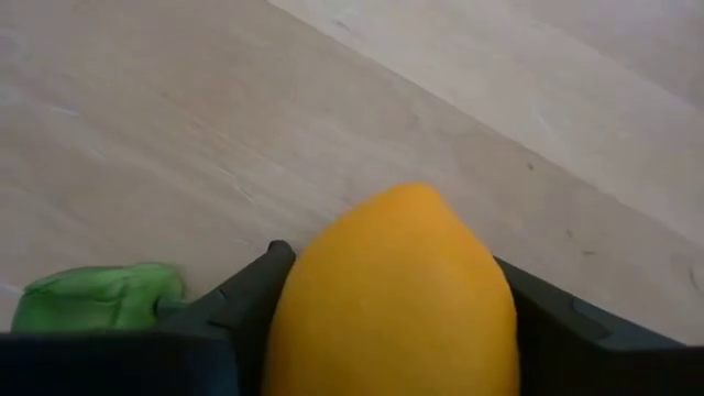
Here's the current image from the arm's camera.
fingertip distance (the yellow lemon at column 392, row 297) - 4.4 cm
